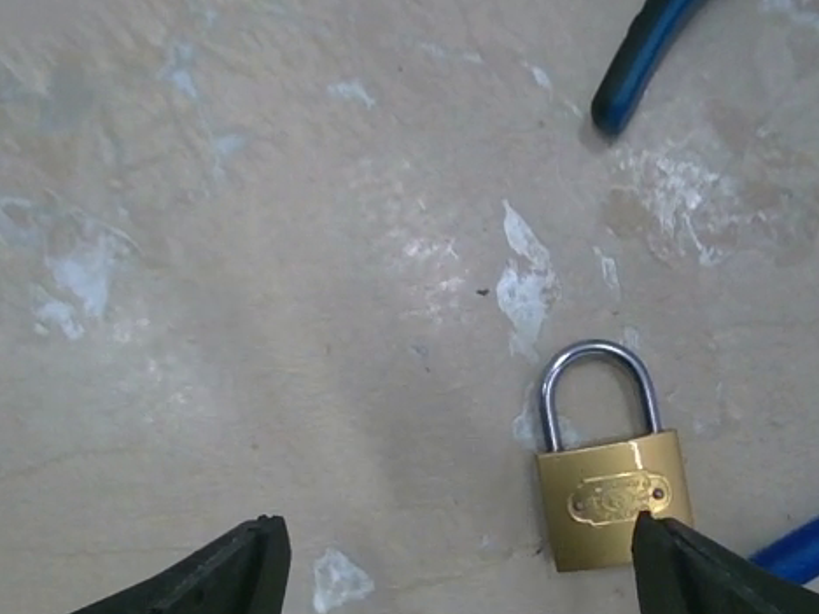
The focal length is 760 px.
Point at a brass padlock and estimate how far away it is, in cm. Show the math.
Pixel: (615, 481)
Opposite edges: (588, 342), (626, 563)
Apparent size = sqrt((626 - 588)**2 + (563 - 342)**2) = 224 px
Physical size ~ 5.7 cm
Distance from the camera = focal length * physical size / apparent size = 760 * 5.7 / 224 = 19.3 cm
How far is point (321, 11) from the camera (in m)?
0.208
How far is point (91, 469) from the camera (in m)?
0.210
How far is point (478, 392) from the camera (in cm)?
20.5
